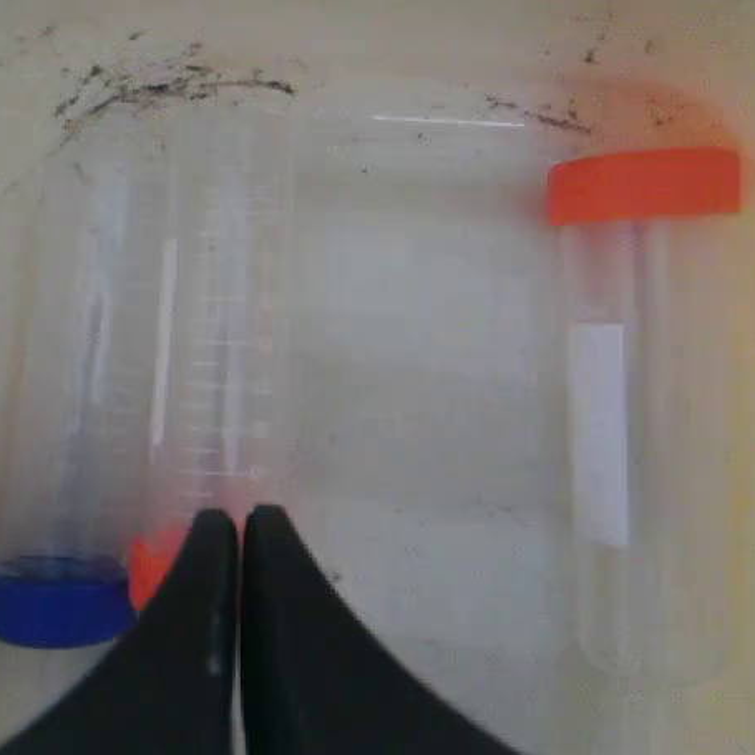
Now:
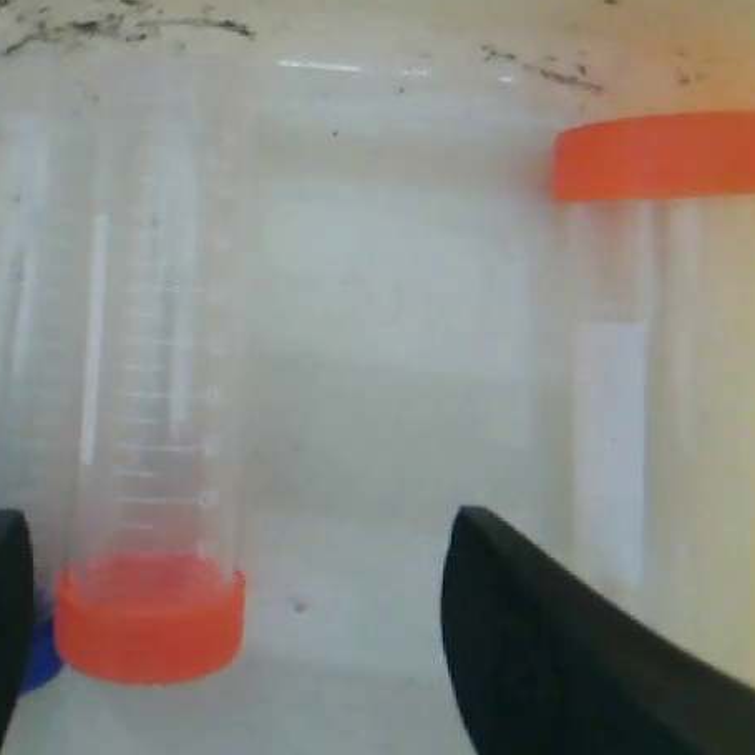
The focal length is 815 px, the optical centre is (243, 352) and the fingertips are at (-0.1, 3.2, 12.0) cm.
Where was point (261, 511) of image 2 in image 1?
[303, 492]
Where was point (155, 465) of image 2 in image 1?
[212, 446]
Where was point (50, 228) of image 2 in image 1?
[127, 253]
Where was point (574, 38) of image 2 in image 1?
[564, 90]
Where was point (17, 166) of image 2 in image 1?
[100, 204]
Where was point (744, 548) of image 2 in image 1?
[718, 517]
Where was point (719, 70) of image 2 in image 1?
[686, 114]
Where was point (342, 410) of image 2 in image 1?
[371, 404]
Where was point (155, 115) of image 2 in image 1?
[213, 159]
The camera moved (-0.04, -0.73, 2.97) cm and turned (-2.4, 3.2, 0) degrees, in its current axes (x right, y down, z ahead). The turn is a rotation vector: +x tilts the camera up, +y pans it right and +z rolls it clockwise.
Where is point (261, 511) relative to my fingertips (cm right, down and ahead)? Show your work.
In image 1: (303, 492)
Lens distortion: small
Without the rotation = (303, 492) rotated by (2.4, -3.2, 0) degrees = (257, 457)
Disparity in y = 457 − 511 = -54 px
Pixels from centre = 457 − 352 = 105 px
Depth = (focal length × move down − pixels from centre × move ahead) / disparity = (815 × (-0.73) − 105 × 2.97) / (-54) = (-594.95 − 311.85) / (-54) = -906.8 / (-54) = 16.8 cm
Right of the camera = (x − centre x) × depth / focal length = (261 − 243) × 16.8 / 815 = 0.4 cm
Down from the camera = (y − centre y) × depth / focal length = (511 − 352) × 16.8 / 815 = 3.3 cm
Offset = (right, down, depth) − fingertips = (0.4, 3.3, 16.8) − (-0.1, 3.2, 12.0) = (0.5, 0.1, 4.8) cm
Is that point where the fingertips would close? no
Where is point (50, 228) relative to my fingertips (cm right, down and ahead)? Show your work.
In image 1: (127, 253)
Lens distortion: small
Without the rotation = (127, 253) rotated by (2.4, -3.2, 0) degrees = (79, 217)
Disparity in x = 79 − 50 = 29 px
Pixels from centre = 79 − 243 = -164 px
Depth = (focal length × move right − pixels from centre × move ahead) / disparity = (815 × (-0.04) − (-164) × 2.97) / 29 = (-32.6 − (-487.08)) / 29 = 454.48 / 29 = 15.7 cm
Right of the camera = (x − centre x) × depth / focal length = (50 − 243) × 15.7 / 815 = -3.7 cm
Down from the camera = (y − centre y) × depth / focal length = (228 − 352) × 15.7 / 815 = -2.4 cm
Offset = (right, down, depth) − fingertips = (-3.7, -2.4, 15.7) − (-0.1, 3.2, 12.0) = (-3.6, -5.6, 3.7) cm
Is that point where the fingertips would close? no
